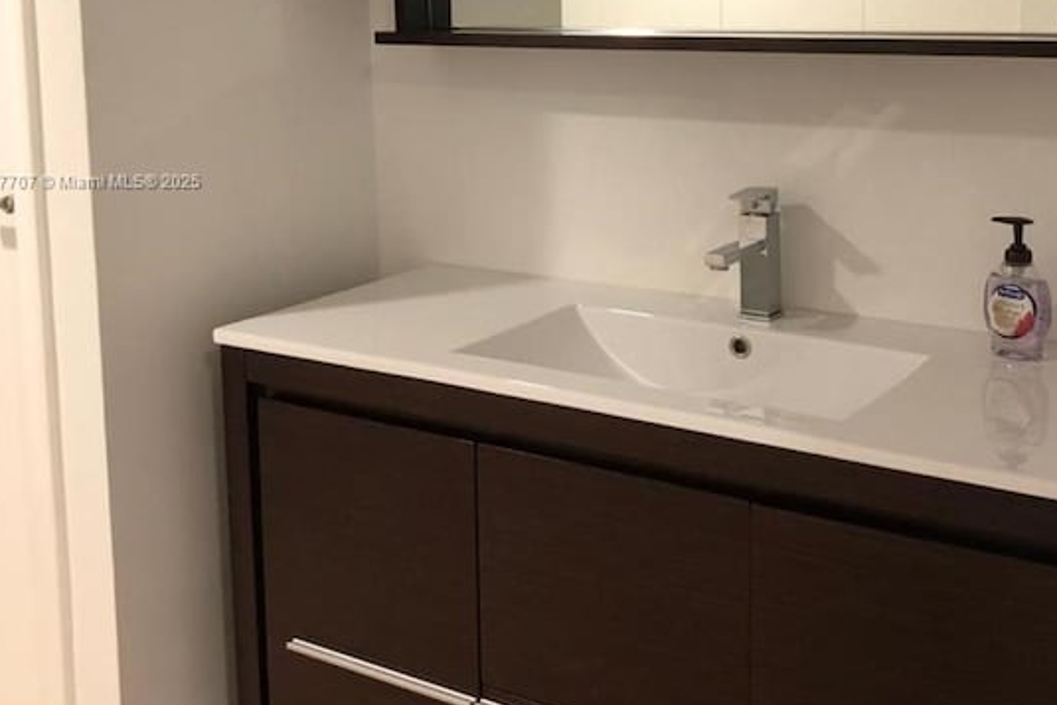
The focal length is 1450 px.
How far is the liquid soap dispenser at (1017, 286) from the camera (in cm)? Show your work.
Edge pixels: (1017, 215), (1017, 359)
Physical span ≈ 17.8 cm
Span in pixels = 359 - 215 = 144 px
Distance = focal length · physical span / span in pixels = 1450 · 17.8 / 144 = 179.2 cm
